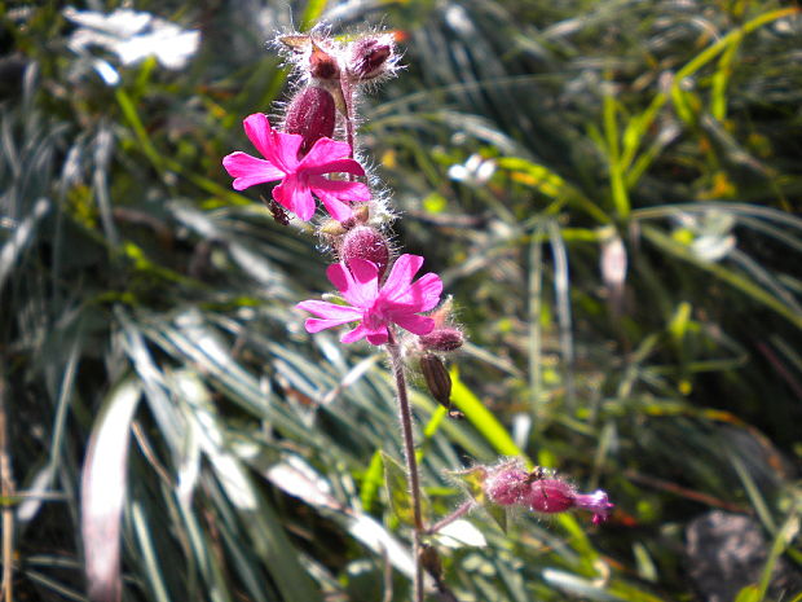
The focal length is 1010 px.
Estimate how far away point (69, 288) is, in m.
0.234
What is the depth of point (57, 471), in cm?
19.6
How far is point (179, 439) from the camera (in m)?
0.193
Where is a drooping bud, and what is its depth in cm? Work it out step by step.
Pixel: (541, 492)
Endpoints: (485, 478), (611, 509)
Size in the image = √((611 − 485)² + (509 − 478)²) = 130 px
Actual size ≈ 2.0 cm
Distance from the camera = focal length × actual size ÷ size in the image = 1010 × 2.0 ÷ 130 = 15.5 cm
